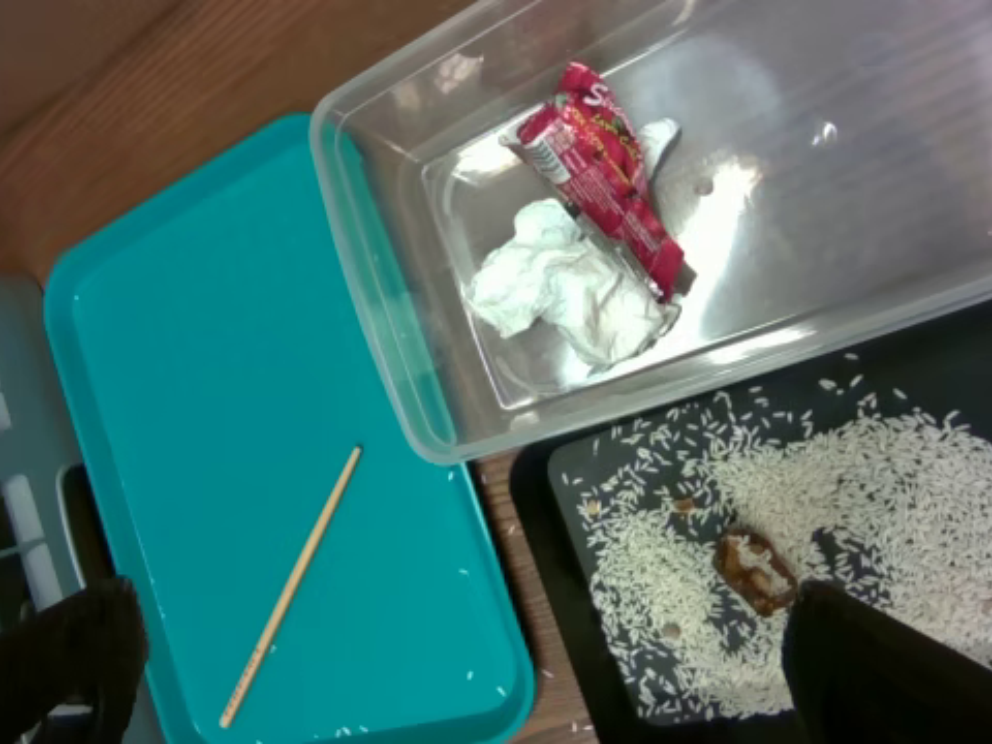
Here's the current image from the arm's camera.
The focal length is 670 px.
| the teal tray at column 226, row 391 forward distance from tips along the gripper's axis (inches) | 13.9 |
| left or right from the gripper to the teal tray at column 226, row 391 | left |
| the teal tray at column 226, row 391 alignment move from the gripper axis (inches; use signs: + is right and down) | -6.7, 5.5 |
